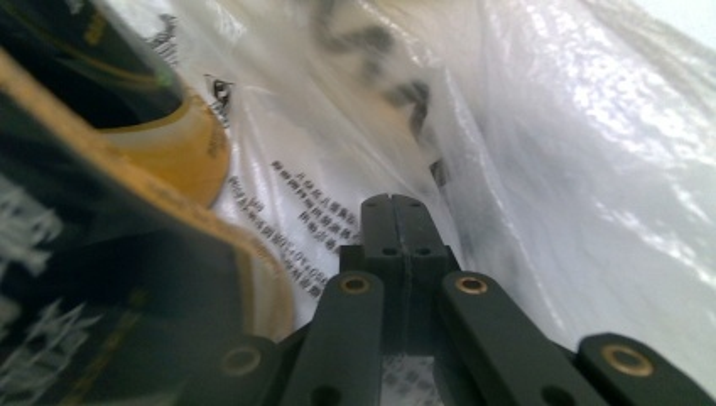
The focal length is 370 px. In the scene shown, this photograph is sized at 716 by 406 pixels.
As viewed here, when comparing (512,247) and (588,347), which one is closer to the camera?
(588,347)

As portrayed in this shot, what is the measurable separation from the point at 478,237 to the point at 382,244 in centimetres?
7.8

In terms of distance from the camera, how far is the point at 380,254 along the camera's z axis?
81 mm

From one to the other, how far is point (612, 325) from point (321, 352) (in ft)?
0.39

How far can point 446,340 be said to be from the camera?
0.07 meters

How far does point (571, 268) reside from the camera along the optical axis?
0.14 m

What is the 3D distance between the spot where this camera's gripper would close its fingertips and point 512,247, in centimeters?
6.2

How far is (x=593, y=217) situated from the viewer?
5.87 inches

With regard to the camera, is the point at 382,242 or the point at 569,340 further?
the point at 569,340

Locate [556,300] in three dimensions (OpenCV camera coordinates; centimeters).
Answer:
(7.4, 3.6, 13.5)

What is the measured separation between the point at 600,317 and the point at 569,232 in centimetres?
3.5

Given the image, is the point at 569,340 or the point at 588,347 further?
the point at 569,340

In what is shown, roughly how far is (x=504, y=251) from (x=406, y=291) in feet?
0.27

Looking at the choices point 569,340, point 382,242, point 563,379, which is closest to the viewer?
point 563,379

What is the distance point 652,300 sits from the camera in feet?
0.41

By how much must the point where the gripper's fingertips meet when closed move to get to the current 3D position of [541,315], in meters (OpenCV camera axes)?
(0.060, 0.036, 0.024)

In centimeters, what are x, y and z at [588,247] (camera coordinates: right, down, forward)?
(9.1, 1.8, 14.4)

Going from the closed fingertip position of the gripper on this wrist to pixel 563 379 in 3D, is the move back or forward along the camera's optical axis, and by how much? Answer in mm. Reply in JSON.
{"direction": "back", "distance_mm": 64}

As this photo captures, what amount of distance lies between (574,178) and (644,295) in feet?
0.17

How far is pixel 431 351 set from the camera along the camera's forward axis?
0.260 ft

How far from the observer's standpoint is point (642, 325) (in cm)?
12.2

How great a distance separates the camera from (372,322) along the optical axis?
61mm

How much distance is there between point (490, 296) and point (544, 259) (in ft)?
0.30

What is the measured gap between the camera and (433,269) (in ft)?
0.26

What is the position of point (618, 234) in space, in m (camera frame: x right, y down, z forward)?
(0.103, 0.012, 0.143)

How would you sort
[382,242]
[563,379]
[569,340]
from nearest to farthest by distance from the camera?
[563,379] < [382,242] < [569,340]
